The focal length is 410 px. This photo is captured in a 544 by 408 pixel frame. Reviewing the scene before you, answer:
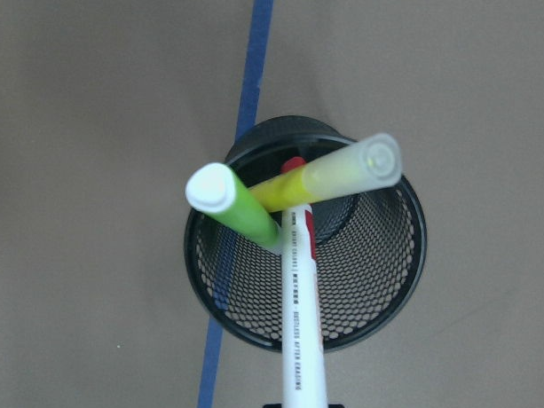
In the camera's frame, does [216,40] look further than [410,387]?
No

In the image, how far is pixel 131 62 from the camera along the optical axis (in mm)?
221

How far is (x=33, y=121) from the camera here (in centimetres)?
23.0

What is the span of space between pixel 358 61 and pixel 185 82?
94mm

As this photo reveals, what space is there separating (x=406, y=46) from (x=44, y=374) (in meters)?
0.310

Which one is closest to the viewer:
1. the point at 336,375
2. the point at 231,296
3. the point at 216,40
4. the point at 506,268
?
the point at 231,296

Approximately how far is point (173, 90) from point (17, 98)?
0.282ft

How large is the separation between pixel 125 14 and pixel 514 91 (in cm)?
21.4

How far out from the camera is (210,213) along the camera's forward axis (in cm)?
11.4

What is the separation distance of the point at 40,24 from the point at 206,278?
164 millimetres

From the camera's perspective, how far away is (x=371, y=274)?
18.5 centimetres

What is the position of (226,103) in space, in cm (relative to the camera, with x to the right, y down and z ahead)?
(-2.5, -5.6, 22.8)

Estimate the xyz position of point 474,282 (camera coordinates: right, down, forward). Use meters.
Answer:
(0.130, 0.051, 0.264)

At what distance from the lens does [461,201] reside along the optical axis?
0.247 meters

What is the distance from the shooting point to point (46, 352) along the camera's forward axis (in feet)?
0.905

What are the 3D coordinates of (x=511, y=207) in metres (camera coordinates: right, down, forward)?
(0.145, 0.002, 0.249)

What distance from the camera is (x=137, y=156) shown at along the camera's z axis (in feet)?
0.776

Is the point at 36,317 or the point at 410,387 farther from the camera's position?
the point at 410,387

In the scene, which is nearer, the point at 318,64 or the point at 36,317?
the point at 318,64

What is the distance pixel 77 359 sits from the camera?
27.8cm

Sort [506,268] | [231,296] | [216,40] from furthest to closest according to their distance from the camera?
1. [506,268]
2. [216,40]
3. [231,296]

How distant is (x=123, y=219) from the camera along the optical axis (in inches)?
9.76

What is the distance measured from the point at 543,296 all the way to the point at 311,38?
222 millimetres
